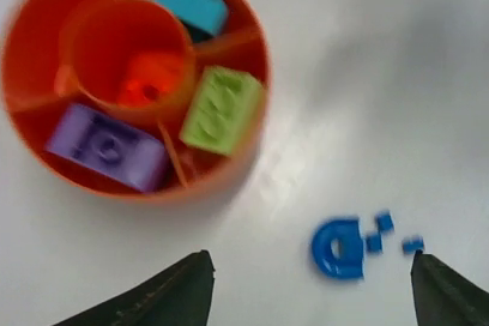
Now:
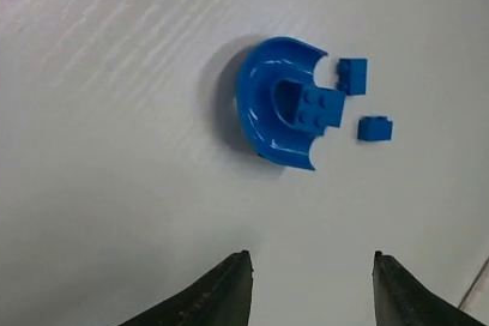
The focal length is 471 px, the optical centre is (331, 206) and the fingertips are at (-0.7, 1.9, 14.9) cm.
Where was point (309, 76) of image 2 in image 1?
[356, 230]
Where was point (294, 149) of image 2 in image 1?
[351, 270]
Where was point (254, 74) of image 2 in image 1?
[320, 241]
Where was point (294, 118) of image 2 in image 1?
[344, 255]
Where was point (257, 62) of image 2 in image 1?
[320, 235]
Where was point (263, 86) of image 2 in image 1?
[326, 245]
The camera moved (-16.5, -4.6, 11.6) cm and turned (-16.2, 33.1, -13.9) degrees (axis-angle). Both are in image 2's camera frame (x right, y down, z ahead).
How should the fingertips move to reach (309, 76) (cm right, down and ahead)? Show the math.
In image 1: (356, 230)
Lens distortion: small
Without the rotation = (356, 230) rotated by (16.2, -33.1, 13.9) degrees = (66, 53)
Shift in x = 66 − 309 = -243 px
Pixels from centre = 66 − 331 = -265 px
Depth = (focal length × move right − pixels from centre × move ahead) / shift = (471 × (-16.5) − (-265) × 11.6) / (-243) = (-7771.5 − (-3074)) / (-243) = -4697.5 / (-243) = 19.3 cm
Right of the camera = (x − centre x) × depth / focal length = (309 − 331) × 19.3 / 471 = -0.9 cm
Down from the camera = (y − centre y) × depth / focal length = (76 − 206) × 19.3 / 471 = -5.3 cm
From the fingertips = (right, down, depth) − fingertips = (-0.9, -5.3, 19.3) − (-0.7, 1.9, 14.9) = (-0.2, -7.2, 4.4) cm
Between the fingers? no
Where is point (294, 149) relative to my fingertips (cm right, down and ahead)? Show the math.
In image 1: (351, 270)
Lens distortion: small
Without the rotation = (351, 270) rotated by (16.2, -33.1, 13.9) degrees = (51, 98)
Shift in x = 51 − 294 = -243 px
Pixels from centre = 51 − 331 = -280 px
Depth = (focal length × move right − pixels from centre × move ahead) / shift = (471 × (-16.5) − (-280) × 11.6) / (-243) = (-7771.5 − (-3248)) / (-243) = -4523.5 / (-243) = 18.6 cm
Right of the camera = (x − centre x) × depth / focal length = (294 − 331) × 18.6 / 471 = -1.5 cm
Down from the camera = (y − centre y) × depth / focal length = (149 − 206) × 18.6 / 471 = -2.3 cm
From the fingertips = (right, down, depth) − fingertips = (-1.5, -2.3, 18.6) − (-0.7, 1.9, 14.9) = (-0.8, -4.2, 3.7) cm
Between the fingers? no
